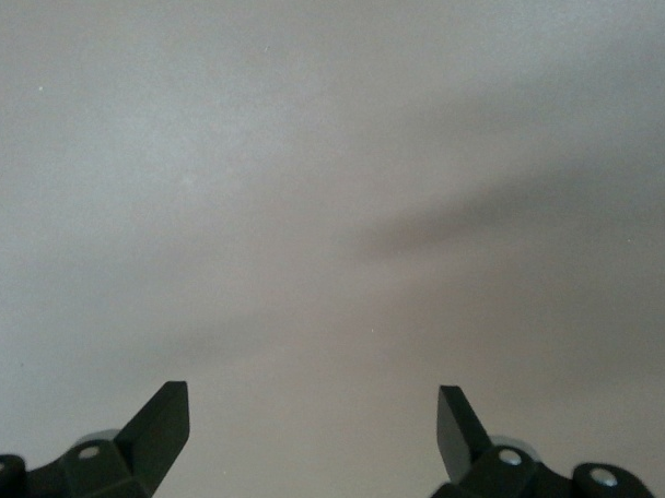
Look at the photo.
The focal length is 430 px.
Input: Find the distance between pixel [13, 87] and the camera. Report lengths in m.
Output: The depth is 0.350m.
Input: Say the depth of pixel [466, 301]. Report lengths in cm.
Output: Close to 38.1cm.
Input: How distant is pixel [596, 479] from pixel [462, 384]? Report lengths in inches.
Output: Best guess: 12.9in.
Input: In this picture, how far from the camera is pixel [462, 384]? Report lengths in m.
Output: Its depth is about 0.405m.
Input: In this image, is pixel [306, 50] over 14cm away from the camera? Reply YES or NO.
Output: YES
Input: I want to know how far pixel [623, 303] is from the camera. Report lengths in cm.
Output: Looks like 37.2cm.
